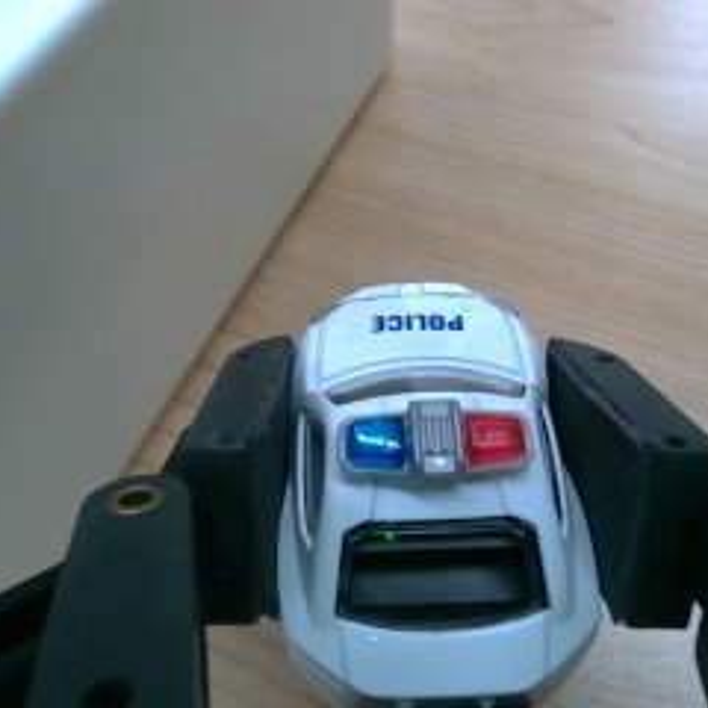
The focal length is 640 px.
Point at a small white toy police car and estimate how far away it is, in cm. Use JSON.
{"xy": [441, 594], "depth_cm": 7.2}
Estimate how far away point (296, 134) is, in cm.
16.9
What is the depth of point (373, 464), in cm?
7.7
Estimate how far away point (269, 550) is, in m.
0.08
